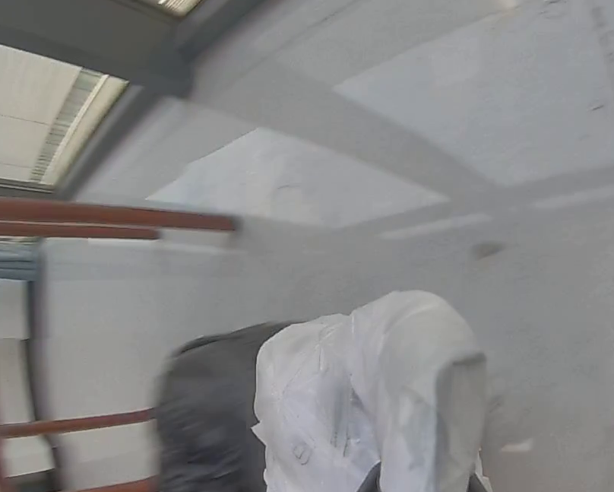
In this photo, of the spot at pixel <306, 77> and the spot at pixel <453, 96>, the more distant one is the spot at pixel <306, 77>.
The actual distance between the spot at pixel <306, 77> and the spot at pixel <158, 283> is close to six hundred ten millimetres.
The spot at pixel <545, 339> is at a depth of three hundred twenty-five millimetres.
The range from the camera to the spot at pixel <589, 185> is two hundred ninety-eight millimetres.
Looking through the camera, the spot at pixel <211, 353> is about three hundred seven millimetres away.
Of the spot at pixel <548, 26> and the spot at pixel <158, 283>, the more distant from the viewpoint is the spot at pixel <158, 283>.
